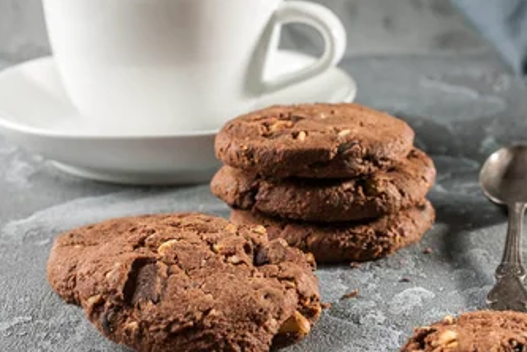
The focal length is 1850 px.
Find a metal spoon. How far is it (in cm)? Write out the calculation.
Pixel: (516, 194)
Endpoints: (507, 309), (524, 145)
Apparent span = √((524 − 507)² + (309 − 145)²) = 165 px
Real span ≈ 5.9 cm
Depth = focal length × real span / apparent span = 1850 × 5.9 / 165 = 66.2 cm
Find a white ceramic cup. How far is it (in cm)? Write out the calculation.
Pixel: (174, 37)
Endpoints: (48, 34), (342, 37)
Apparent span = √((342 − 48)² + (37 − 34)²) = 294 px
Real span ≈ 10.8 cm
Depth = focal length × real span / apparent span = 1850 × 10.8 / 294 = 68.0 cm
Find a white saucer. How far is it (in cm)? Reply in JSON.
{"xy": [121, 156], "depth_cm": 65.9}
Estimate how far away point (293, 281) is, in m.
0.569
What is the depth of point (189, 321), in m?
0.545
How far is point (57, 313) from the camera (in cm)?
58.2
